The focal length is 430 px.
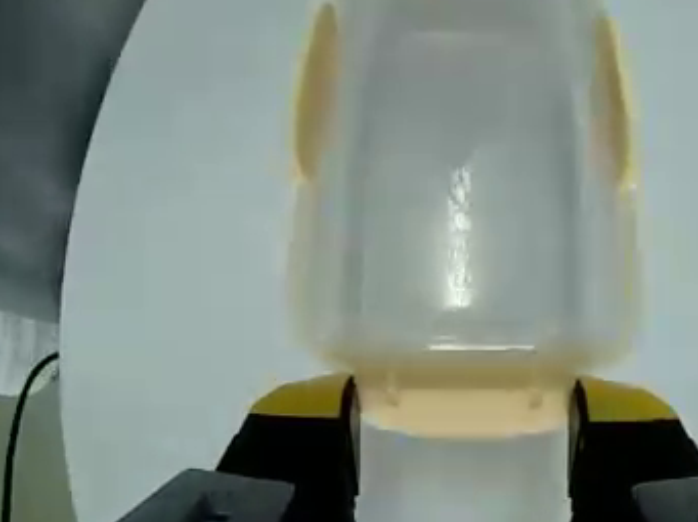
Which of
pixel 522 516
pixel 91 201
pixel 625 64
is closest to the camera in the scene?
pixel 522 516

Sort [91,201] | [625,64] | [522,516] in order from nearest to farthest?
[522,516], [625,64], [91,201]

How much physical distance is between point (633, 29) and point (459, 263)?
7.13 inches

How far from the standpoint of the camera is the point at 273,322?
0.21m

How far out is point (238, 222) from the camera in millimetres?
222

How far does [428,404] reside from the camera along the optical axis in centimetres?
11.5

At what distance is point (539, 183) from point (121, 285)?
23.7cm

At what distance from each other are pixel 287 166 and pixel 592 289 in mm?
162

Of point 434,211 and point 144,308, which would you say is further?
point 144,308

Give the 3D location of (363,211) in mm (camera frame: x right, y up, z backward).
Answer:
(7, 23, -205)

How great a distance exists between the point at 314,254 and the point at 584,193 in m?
0.13

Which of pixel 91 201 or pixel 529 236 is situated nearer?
pixel 529 236

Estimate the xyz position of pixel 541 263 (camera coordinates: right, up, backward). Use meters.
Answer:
(0.086, -0.002, -0.182)

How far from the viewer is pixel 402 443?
0.19 meters

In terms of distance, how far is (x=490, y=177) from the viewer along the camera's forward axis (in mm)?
194

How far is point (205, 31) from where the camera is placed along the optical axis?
0.840 ft

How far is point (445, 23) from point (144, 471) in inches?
12.15

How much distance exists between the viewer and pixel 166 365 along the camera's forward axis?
219mm

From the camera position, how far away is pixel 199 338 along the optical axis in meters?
0.22

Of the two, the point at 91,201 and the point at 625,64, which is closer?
the point at 625,64

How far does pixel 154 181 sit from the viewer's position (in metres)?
0.24

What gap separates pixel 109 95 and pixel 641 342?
364 mm

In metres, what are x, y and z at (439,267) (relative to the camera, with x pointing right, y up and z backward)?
(0.040, -0.003, -0.193)
